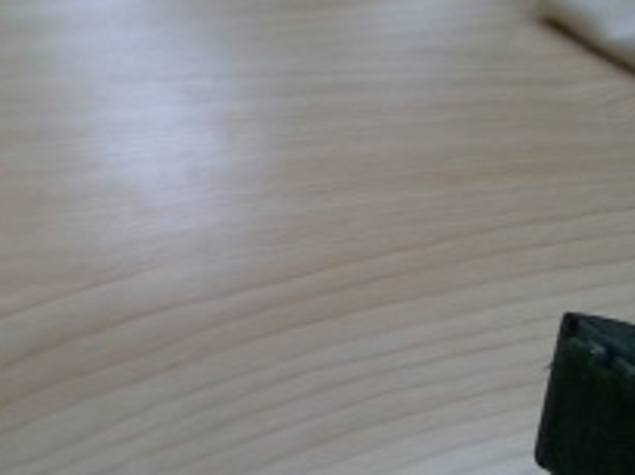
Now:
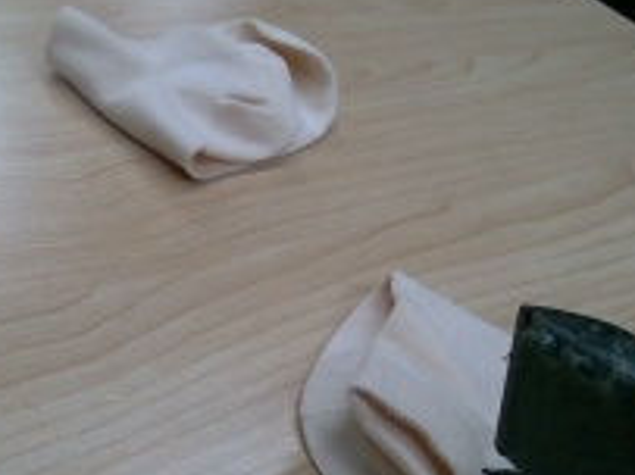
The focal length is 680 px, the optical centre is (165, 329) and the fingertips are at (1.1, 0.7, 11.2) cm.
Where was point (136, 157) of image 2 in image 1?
out of view
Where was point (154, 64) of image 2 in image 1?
out of view
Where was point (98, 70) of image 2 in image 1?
[604, 9]
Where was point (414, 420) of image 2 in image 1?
out of view
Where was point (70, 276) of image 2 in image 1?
[630, 182]
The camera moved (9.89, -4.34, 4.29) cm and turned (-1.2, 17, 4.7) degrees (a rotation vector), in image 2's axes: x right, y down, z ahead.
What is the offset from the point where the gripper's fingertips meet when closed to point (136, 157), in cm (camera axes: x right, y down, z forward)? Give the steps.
Same point in image 1: out of view, so can't triangulate
Depth by eye ≈ 23.9 cm
Right of the camera = (x - centre x) × depth / focal length = (136 - 165) × 23.9 / 680 = -1.0 cm
Down from the camera = (y - centre y) × depth / focal length = (157 - 329) × 23.9 / 680 = -6.0 cm
From the fingertips = (right, down, depth) - fingertips = (-1.0, -6.0, 23.9) - (1.1, 0.7, 11.2) = (-2.1, -6.7, 12.7) cm
Between the fingers? no
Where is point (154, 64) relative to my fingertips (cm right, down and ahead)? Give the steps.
Same point in image 1: out of view, so can't triangulate
Depth by eye ≈ 25.1 cm
Right of the camera = (x - centre x) × depth / focal length = (154 - 165) × 25.1 / 680 = -0.4 cm
Down from the camera = (y - centre y) × depth / focal length = (64 - 329) × 25.1 / 680 = -9.8 cm
From the fingertips = (right, down, depth) - fingertips = (-0.4, -9.8, 25.1) - (1.1, 0.7, 11.2) = (-1.5, -10.5, 13.9) cm
Between the fingers? no
